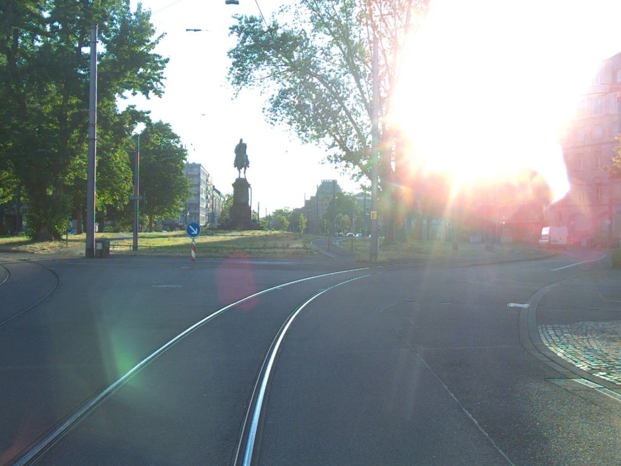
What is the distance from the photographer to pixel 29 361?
7553 millimetres

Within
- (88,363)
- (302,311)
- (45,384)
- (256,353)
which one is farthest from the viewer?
(302,311)

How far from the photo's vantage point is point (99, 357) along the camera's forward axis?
7849 millimetres

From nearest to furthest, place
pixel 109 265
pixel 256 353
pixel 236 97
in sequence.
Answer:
pixel 256 353 → pixel 109 265 → pixel 236 97

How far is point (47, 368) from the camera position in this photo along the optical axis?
719 cm

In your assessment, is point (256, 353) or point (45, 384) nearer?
point (45, 384)

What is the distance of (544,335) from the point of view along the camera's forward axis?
34.0ft

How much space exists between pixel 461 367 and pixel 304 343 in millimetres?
2363

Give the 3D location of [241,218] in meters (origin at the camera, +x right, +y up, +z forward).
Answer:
(-8.15, 1.66, 77.98)

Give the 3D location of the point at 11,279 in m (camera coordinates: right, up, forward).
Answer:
(-9.17, -1.36, 20.20)

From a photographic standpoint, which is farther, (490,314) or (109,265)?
(109,265)

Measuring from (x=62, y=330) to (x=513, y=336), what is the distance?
691 centimetres

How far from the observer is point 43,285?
57.3ft

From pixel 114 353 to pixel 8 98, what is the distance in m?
42.9

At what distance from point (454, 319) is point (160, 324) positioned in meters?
5.35

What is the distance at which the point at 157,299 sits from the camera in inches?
561

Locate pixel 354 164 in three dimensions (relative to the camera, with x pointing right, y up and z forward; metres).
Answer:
(3.13, 4.58, 46.26)

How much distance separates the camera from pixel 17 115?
41745 mm

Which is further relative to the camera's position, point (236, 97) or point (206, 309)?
point (236, 97)

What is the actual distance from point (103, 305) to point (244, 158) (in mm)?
66975

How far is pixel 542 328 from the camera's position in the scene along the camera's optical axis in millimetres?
11195

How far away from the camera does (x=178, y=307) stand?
12925 millimetres

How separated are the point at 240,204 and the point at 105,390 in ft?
238
